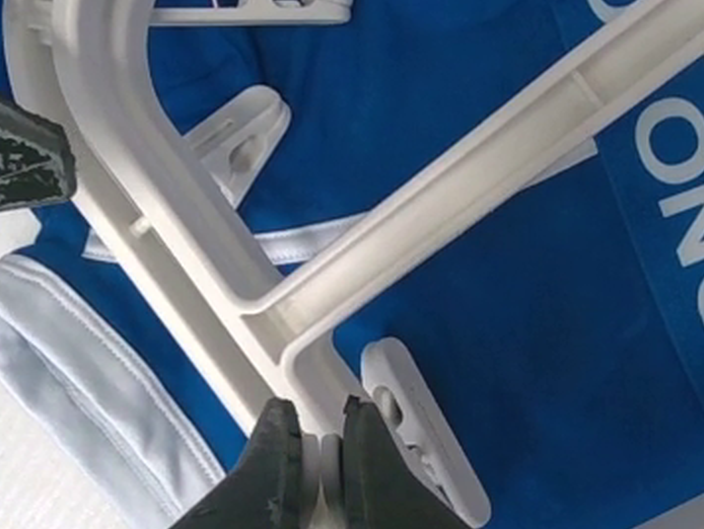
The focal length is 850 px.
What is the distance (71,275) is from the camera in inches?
9.68

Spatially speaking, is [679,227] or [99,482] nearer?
[679,227]

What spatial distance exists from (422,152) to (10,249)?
0.444ft

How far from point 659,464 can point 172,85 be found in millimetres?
171

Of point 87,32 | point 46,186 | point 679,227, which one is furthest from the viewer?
point 679,227

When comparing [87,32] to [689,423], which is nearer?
[87,32]

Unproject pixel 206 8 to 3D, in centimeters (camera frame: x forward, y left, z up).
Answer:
(23.3, 4.0, 6.9)

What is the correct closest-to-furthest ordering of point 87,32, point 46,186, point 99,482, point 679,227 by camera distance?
point 46,186, point 87,32, point 679,227, point 99,482

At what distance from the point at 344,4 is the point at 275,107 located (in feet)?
0.106

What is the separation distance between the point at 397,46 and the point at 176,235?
0.296 feet

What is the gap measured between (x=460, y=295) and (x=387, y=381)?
31 mm

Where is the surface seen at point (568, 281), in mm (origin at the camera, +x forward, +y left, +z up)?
(226, -57, -4)

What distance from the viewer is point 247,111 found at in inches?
9.21

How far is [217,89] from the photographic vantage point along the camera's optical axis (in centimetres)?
24.2

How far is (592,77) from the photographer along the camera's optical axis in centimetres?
14.9

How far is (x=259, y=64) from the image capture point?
241mm

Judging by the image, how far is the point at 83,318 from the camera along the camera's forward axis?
0.793ft

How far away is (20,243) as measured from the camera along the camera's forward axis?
267 mm

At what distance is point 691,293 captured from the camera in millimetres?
218

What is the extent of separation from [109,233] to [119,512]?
11.6cm

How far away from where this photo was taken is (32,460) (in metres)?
0.270

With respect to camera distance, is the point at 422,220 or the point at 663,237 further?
the point at 663,237

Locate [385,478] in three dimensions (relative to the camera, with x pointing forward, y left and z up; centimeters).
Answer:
(10.2, -0.4, -2.6)
